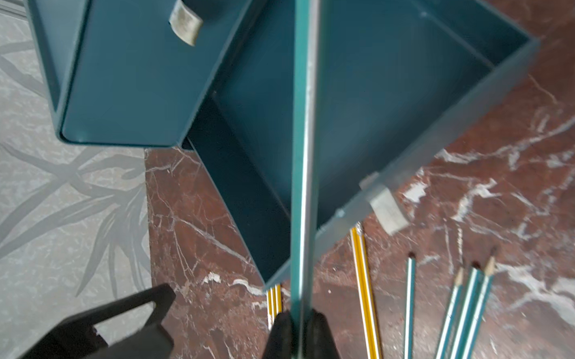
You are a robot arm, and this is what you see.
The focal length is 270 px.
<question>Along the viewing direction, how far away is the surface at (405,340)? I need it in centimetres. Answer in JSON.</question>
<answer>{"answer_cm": 25.4}</answer>
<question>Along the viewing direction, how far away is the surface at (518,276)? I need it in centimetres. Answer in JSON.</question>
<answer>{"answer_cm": 20.3}</answer>
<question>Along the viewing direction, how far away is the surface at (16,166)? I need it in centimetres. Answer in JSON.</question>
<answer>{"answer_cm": 50.6}</answer>
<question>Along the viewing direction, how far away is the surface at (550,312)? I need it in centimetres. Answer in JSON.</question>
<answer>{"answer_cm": 19.2}</answer>
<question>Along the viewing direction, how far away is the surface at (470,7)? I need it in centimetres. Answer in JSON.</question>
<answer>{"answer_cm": 11.5}</answer>
